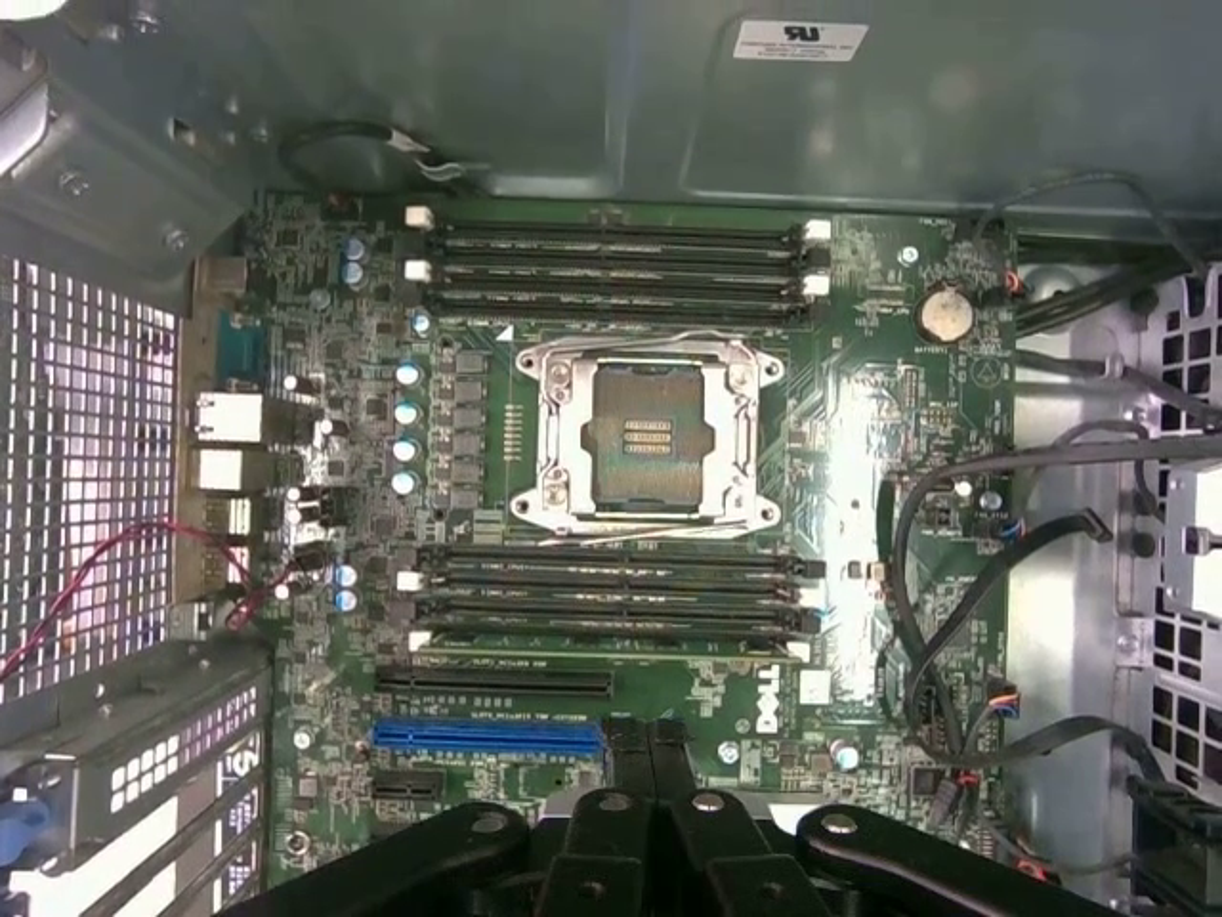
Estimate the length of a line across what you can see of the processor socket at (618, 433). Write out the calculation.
Physical size ≈ 8.4 cm
Edges: (539, 432), (756, 437)
Apparent size = sqrt((756 - 539)^2 + (437 - 432)^2) = 217 px
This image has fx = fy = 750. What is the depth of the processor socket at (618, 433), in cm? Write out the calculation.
Distance = focal length * physical size / apparent size = 750 * 8.4 / 217 = 29.0 cm
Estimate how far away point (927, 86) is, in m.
0.204
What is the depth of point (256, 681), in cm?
28.0
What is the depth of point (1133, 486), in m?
0.310
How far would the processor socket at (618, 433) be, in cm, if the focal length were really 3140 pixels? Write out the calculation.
Distance = focal length * physical size / apparent size = 3140 * 8.4 / 217 = 121.5 cm
